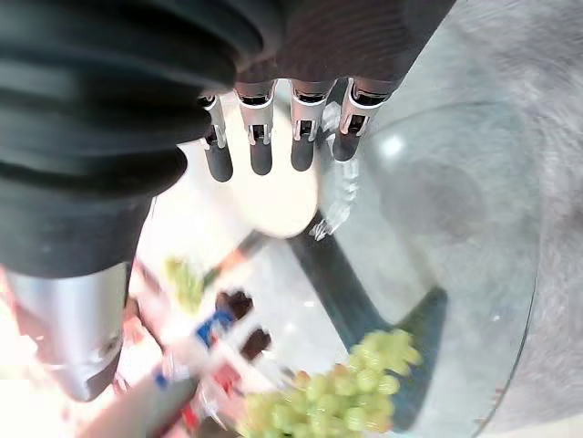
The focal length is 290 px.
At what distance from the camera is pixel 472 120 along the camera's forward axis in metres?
0.570

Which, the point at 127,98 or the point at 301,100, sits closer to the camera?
the point at 127,98

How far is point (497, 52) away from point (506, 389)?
31.83 inches

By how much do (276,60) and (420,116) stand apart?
665 millimetres

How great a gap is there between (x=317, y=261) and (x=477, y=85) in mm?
448

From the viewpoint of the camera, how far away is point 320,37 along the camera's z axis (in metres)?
0.067

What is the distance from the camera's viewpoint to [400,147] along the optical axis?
69.0 cm

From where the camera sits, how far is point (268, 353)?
0.711 metres

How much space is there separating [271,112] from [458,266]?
2.443 ft

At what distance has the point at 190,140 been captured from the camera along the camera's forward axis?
5.8 cm

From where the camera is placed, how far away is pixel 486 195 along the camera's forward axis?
0.613 m

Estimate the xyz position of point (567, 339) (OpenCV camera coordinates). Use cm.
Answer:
(63.2, 23.2, 63.0)

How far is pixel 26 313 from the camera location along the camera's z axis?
5.6cm

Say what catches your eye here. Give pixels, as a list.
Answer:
- plate (274, 195)

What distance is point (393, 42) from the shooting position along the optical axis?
0.228 feet

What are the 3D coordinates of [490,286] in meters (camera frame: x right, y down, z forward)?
(0.505, 0.124, 0.693)

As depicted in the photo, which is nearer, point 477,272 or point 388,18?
point 388,18

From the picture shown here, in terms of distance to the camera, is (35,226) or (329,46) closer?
(35,226)
